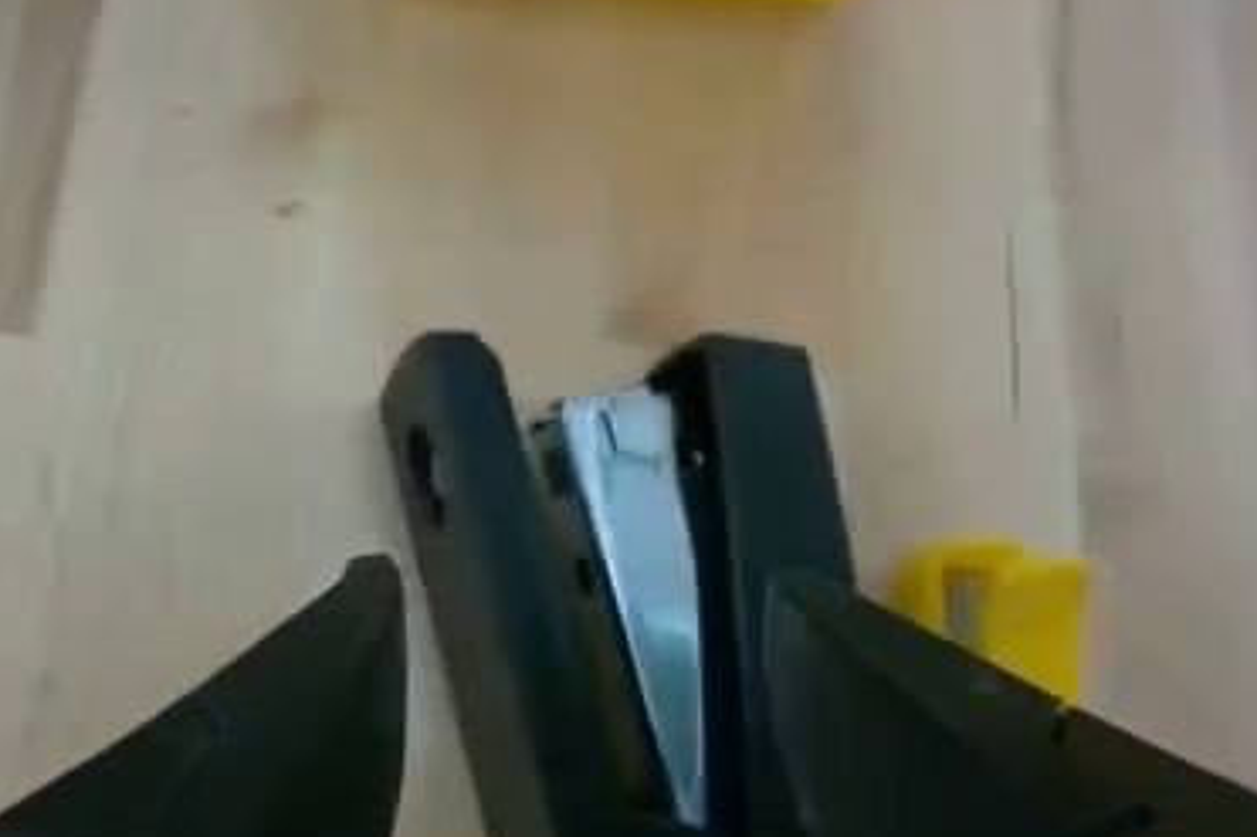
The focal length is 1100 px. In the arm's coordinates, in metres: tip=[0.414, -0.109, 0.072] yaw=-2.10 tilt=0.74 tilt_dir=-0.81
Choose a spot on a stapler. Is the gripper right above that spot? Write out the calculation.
Stapler: at (608, 598)
Where the gripper would land: (496, 665)
Gap right in the picture ≈ 0.018 m
Gap up in the picture ≈ 0.011 m
Picture right, in the arm's axes = (cos(yaw), sin(yaw)) = (cos(-2.10), sin(-2.10)) = (-0.505, -0.863)
Picture up, in the arm's axes = (-sin(yaw), cos(yaw)) = (0.863, -0.505)
Move = gap right × picture right + gap up × picture up = 0.018 × (-0.505, -0.863) + 0.011 × (0.863, -0.505) = (0.000, -0.021) m
New position = tip + move = (0.414, -0.109) + (0.000, -0.021) = (0.414, -0.130) m
Length of the move = √(0.000² + (-0.021)²) = 0.021 m
Lined up (within 0.02 m)? 0.021 ≥ 0.02, so no
